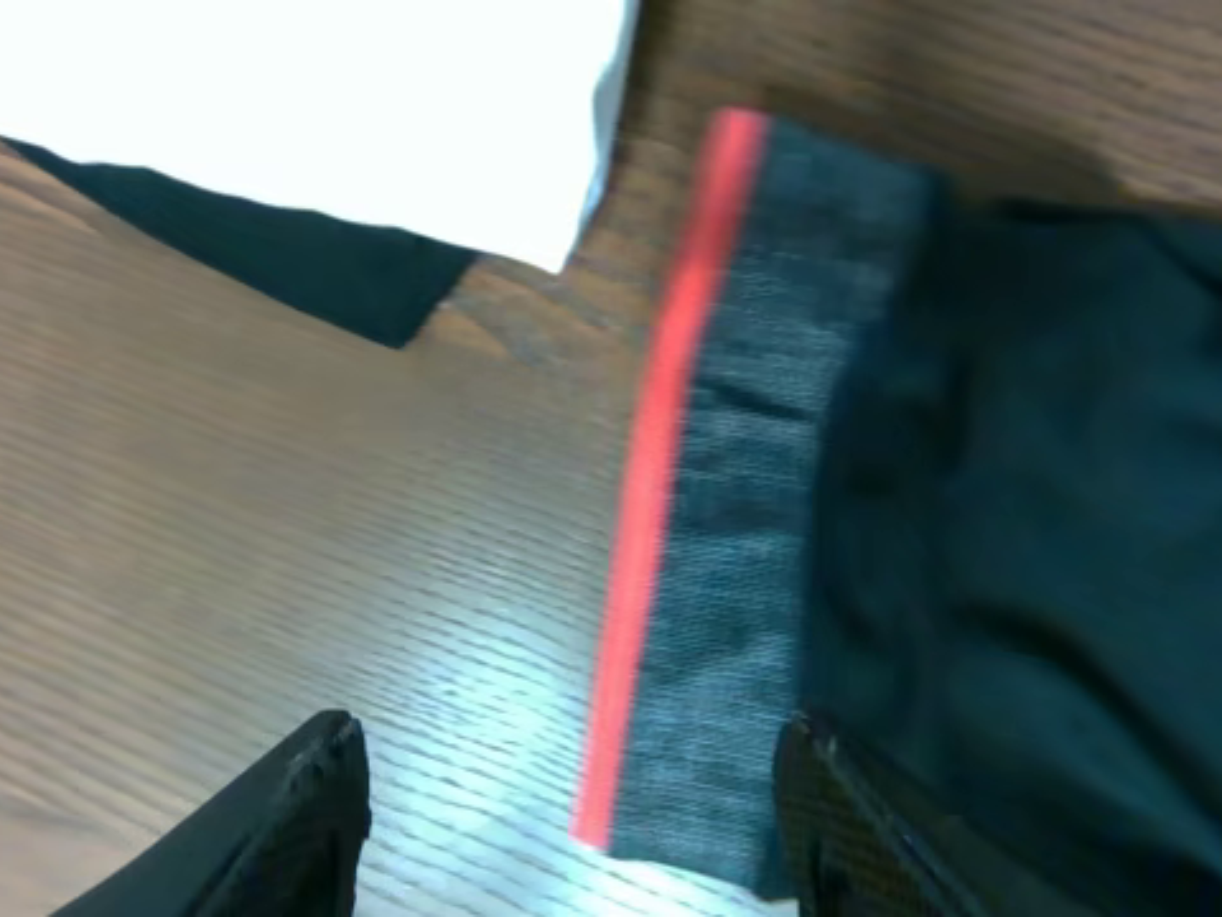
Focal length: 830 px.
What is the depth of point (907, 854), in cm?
6.1
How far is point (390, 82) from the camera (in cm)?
18.0
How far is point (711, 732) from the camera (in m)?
0.236
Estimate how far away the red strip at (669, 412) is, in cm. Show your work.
Real span ≈ 21.2 cm
Edge pixels: (576, 837), (736, 110)
Apparent span = √((736 - 576)² + (837 - 110)²) = 744 px
Depth = focal length × real span / apparent span = 830 × 21.2 / 744 = 23.7 cm
